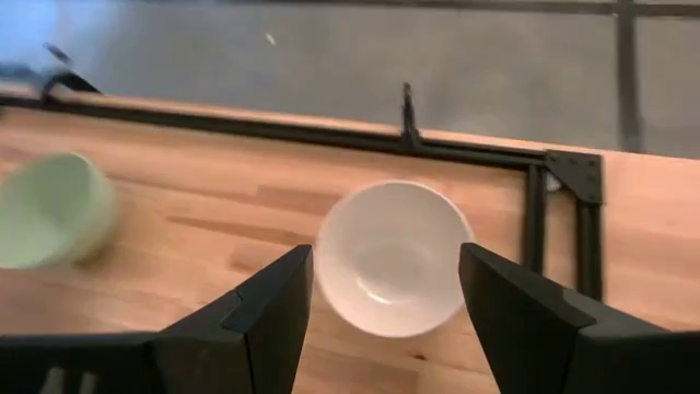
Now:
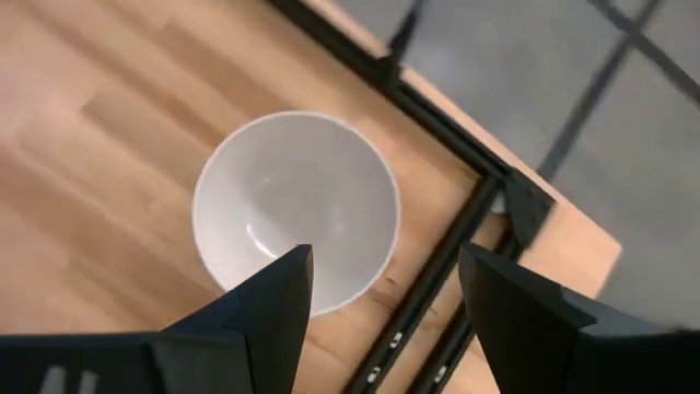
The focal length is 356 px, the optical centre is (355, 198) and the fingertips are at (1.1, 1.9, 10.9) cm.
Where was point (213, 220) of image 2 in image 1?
[339, 293]
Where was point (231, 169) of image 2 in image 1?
[332, 253]
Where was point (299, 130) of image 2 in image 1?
[367, 204]
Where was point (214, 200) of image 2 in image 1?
[332, 279]
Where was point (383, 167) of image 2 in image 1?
[443, 200]
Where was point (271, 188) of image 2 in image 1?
[368, 256]
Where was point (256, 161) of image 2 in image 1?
[348, 241]
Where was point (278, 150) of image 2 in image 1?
[359, 228]
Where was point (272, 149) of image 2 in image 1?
[355, 228]
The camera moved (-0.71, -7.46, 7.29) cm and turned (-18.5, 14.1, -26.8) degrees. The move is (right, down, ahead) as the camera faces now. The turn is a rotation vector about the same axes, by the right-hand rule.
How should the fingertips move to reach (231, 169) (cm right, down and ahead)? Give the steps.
Same point in image 1: (332, 253)
Lens distortion: small
Corrected for the turn = (332, 253) rotated by (18.5, -14.1, 26.8) degrees = (246, 102)
Shift in y = 102 - 169 = -67 px
Pixels from centre = 102 - 198 = -96 px
Depth = (focal length × move down - pixels from centre × move ahead) / shift = (356 × (-7.46) - (-96) × 7.29) / (-67) = (-2655.76 - (-699.84)) / (-67) = -1955.92 / (-67) = 29.2 cm
Right of the camera = (x - centre x) × depth / focal length = (231 - 355) × 29.2 / 356 = -10.2 cm
Down from the camera = (y - centre y) × depth / focal length = (169 - 198) × 29.2 / 356 = -2.4 cm
From the fingertips = (right, down, depth) - fingertips = (-10.2, -2.4, 29.2) - (1.1, 1.9, 10.9) = (-11.3, -4.3, 18.3) cm
Would the fingertips close on that exact spot? no
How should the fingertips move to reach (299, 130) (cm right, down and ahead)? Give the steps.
Same point in image 1: (367, 204)
Lens distortion: small
Corrected for the turn = (367, 204) rotated by (18.5, -14.1, 26.8) degrees = (303, 72)
Shift in y = 72 - 130 = -58 px
Pixels from centre = 72 - 198 = -126 px
Depth = (focal length × move down - pixels from centre × move ahead) / shift = (356 × (-7.46) - (-126) × 7.29) / (-58) = (-2655.76 - (-918.54)) / (-58) = -1737.22 / (-58) = 30.0 cm
Right of the camera = (x - centre x) × depth / focal length = (299 - 355) × 30.0 / 356 = -4.7 cm
Down from the camera = (y - centre y) × depth / focal length = (130 - 198) × 30.0 / 356 = -5.7 cm
From the fingertips = (right, down, depth) - fingertips = (-4.7, -5.7, 30.0) - (1.1, 1.9, 10.9) = (-5.8, -7.6, 19.1) cm
Would the fingertips close on that exact spot? no
